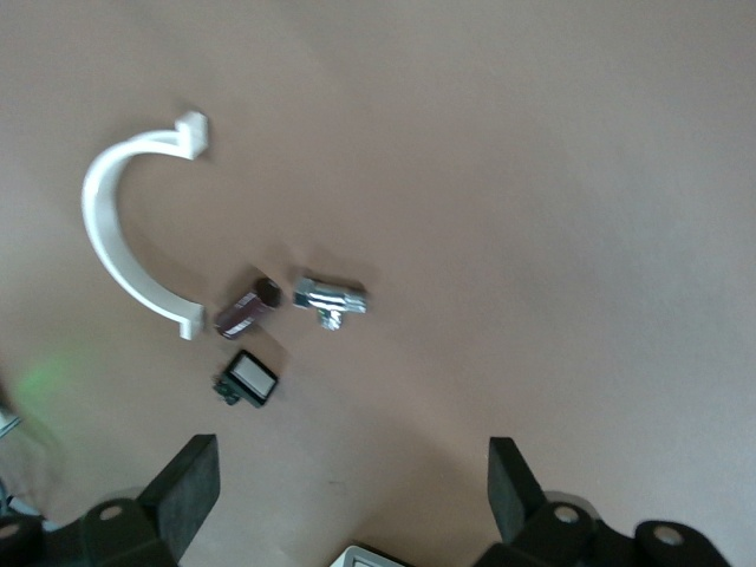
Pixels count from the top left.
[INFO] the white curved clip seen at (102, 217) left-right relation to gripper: left
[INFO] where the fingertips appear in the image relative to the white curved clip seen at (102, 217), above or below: below
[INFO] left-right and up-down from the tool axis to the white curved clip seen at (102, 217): left by 0.220 metres and up by 0.101 metres
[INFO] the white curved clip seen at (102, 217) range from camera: 0.373 metres
